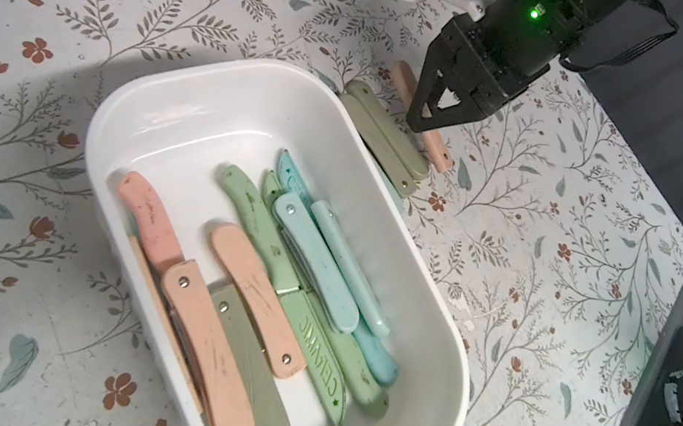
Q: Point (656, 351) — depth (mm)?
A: 519 mm
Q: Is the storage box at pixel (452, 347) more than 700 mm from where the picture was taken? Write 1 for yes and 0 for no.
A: 0
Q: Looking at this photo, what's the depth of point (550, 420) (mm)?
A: 413 mm
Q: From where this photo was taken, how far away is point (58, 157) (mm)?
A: 298 mm
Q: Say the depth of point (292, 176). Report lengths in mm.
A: 364 mm
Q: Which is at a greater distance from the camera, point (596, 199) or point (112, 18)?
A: point (596, 199)
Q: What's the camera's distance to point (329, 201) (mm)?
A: 362 mm
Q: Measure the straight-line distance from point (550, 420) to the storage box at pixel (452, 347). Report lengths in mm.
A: 165 mm
